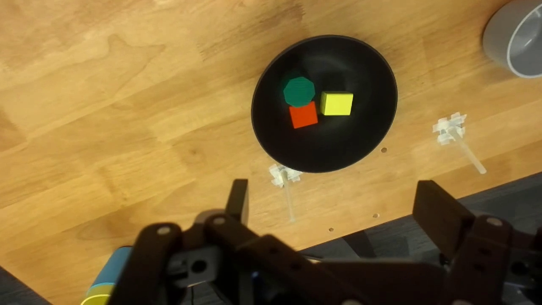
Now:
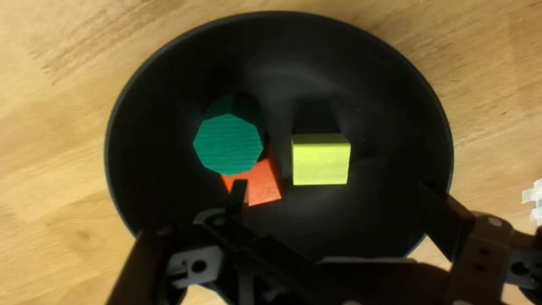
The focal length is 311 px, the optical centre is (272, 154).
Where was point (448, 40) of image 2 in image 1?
[397, 47]
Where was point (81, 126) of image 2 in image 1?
[211, 84]
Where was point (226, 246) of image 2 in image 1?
on the gripper
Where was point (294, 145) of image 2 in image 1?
[327, 94]
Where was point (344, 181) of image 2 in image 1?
[349, 113]
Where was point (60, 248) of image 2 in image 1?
[176, 161]
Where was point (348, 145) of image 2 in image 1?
[351, 94]
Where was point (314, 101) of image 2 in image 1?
[334, 74]
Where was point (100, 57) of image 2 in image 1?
[232, 48]
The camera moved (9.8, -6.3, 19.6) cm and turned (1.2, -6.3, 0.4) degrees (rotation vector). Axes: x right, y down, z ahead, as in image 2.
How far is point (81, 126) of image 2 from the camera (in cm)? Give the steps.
Match in image 1: (211, 84)
Lens distortion: small
Without the rotation = (211, 84) rotated by (-1.2, 6.3, -0.4) degrees = (246, 92)
Parallax in x = 246 - 81 = 165 px
Pixels from centre = 246 - 272 = -26 px
Depth = (focal length · move right - pixels from centre · move ahead) / parallax = (311 · 9.8 - (-26) · 19.6) / 165 = (3047.8 - (-509.6)) / 165 = 3557.4 / 165 = 21.6 cm
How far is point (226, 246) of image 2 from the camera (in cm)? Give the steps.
Match in image 1: it moves with the camera, so can't triangulate
Estimated depth ≈ 10.1 cm
